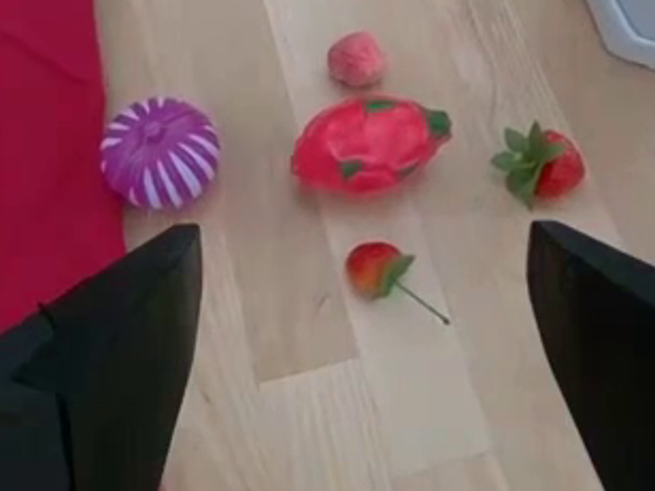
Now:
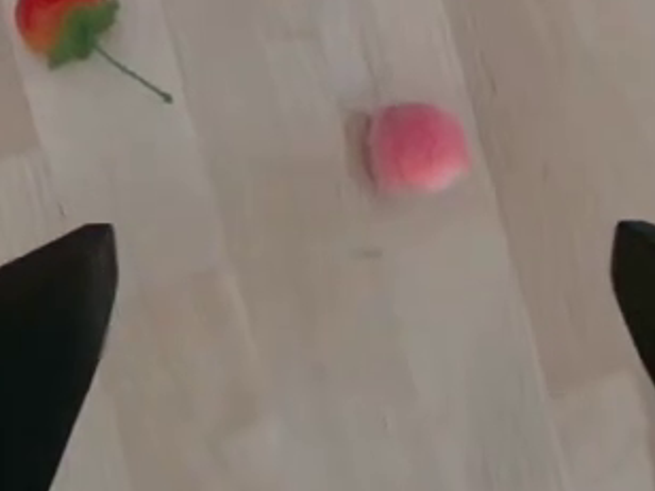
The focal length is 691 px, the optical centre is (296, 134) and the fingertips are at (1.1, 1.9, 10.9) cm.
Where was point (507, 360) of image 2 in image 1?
out of view
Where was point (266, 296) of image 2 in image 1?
[523, 478]
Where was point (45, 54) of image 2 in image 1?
[366, 291]
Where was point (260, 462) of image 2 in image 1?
out of view
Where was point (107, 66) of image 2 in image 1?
[407, 299]
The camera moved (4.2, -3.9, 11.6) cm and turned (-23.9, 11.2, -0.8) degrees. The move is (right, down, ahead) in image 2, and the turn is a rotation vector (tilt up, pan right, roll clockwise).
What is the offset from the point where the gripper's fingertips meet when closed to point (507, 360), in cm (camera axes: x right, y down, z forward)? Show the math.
In image 1: out of view, so can't triangulate
Depth by eye ~ 23.7 cm
Right of the camera = (x - centre x) * depth / focal length = (507 - 296) * 23.7 / 691 = 7.2 cm
Down from the camera = (y - centre y) * depth / focal length = (360 - 134) * 23.7 / 691 = 7.8 cm
Offset = (right, down, depth) - fingertips = (7.2, 7.8, 23.7) - (1.1, 1.9, 10.9) = (6.1, 5.9, 12.8) cm
Between the fingers? no
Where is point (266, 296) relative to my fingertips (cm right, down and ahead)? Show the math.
In image 1: (523, 478)
Lens distortion: small
With the camera's turn undone = (523, 478) rotated by (23.9, -11.2, 0.8) degrees = (362, 159)
Parallax in y = 159 - 296 = -137 px
Pixels from centre = 159 - 134 = 25 px
Depth = (focal length * move down - pixels from centre * move ahead) / parallax = (691 * (-3.9) - 25 * 11.6) / (-137) = (-2694.9 - 290) / (-137) = -2984.9 / (-137) = 21.8 cm
Right of the camera = (x - centre x) * depth / focal length = (266 - 296) * 21.8 / 691 = -0.9 cm
Down from the camera = (y - centre y) * depth / focal length = (296 - 134) * 21.8 / 691 = 5.1 cm
Offset = (right, down, depth) - fingertips = (-0.9, 5.1, 21.8) - (1.1, 1.9, 10.9) = (-2.0, 3.2, 10.9) cm
Between the fingers? no
